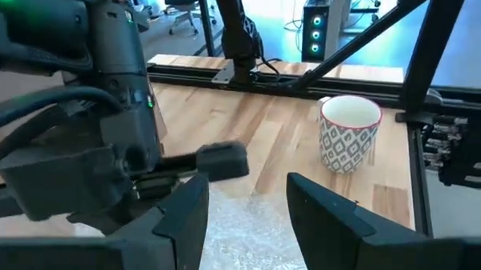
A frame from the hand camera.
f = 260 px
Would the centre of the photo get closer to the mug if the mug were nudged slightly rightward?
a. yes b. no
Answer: b
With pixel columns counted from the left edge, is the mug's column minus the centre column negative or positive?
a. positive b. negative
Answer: a
